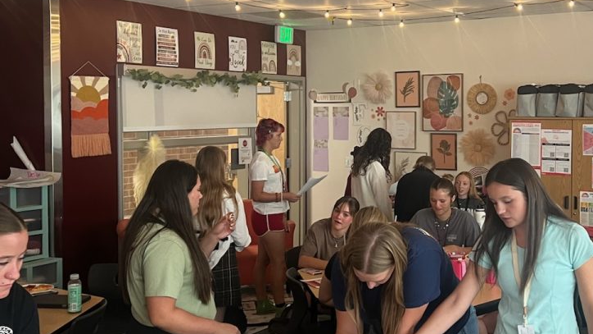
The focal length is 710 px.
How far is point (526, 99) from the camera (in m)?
7.836
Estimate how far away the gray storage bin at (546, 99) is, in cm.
772.7
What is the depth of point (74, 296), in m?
4.270
